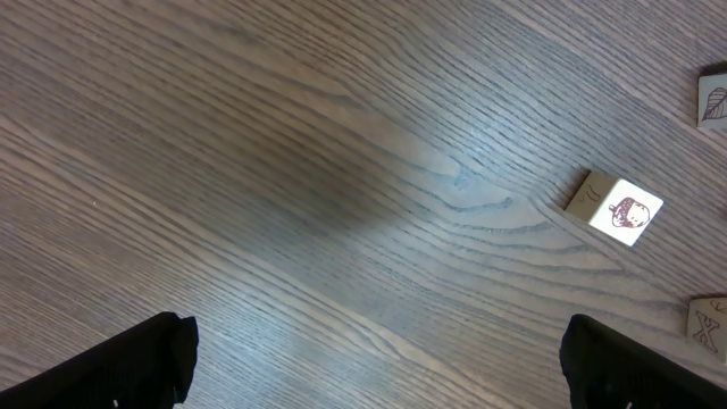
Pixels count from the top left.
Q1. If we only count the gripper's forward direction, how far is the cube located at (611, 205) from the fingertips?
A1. approximately 11.5cm

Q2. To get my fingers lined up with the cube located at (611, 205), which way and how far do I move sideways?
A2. right: 13.9cm

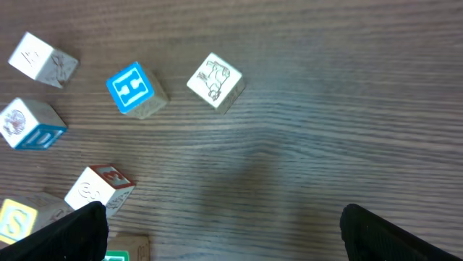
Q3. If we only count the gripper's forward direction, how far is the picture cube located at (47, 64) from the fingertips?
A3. approximately 12.4cm

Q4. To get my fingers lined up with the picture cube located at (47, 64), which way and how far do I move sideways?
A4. left: 15.1cm

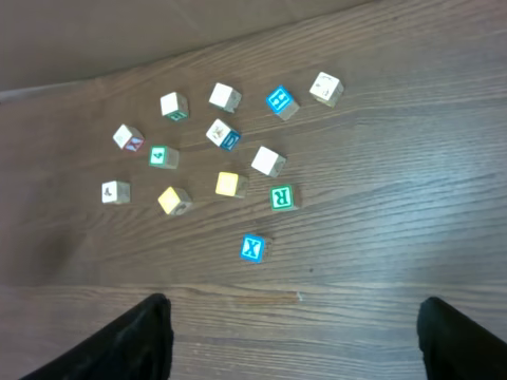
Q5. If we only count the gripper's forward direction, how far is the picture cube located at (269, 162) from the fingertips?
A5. approximately 35.3cm

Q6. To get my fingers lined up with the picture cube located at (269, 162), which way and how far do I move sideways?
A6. left: 4.6cm

